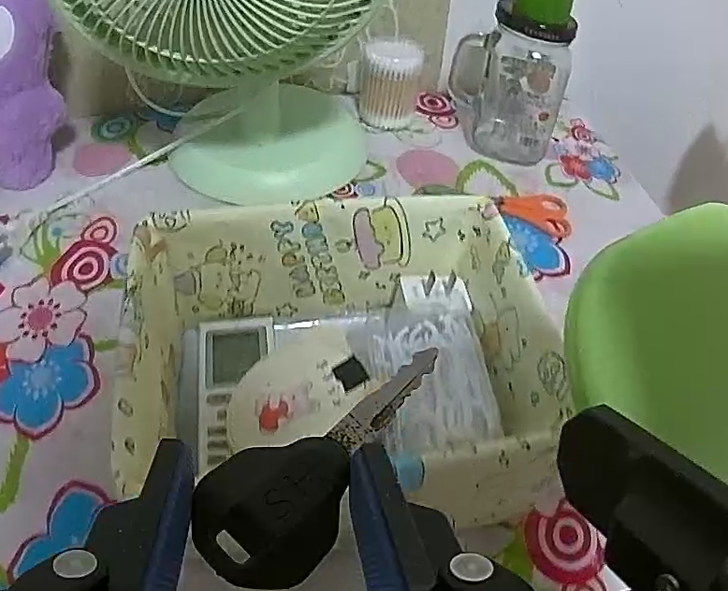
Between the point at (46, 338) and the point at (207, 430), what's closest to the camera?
point at (207, 430)
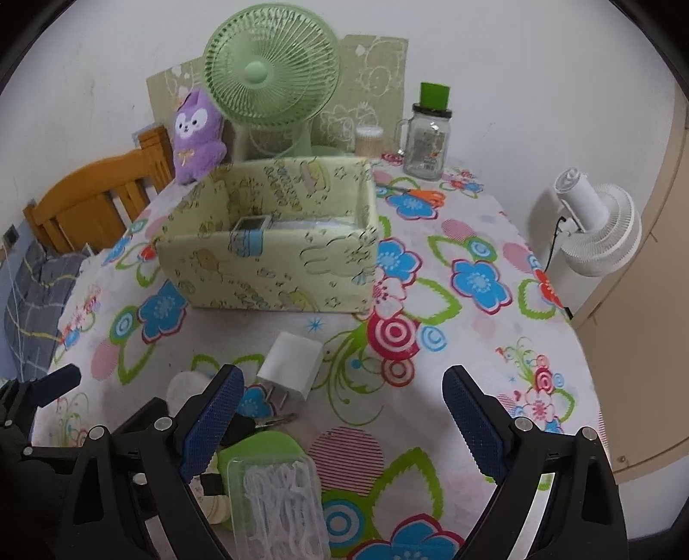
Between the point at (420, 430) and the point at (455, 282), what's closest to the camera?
point at (420, 430)
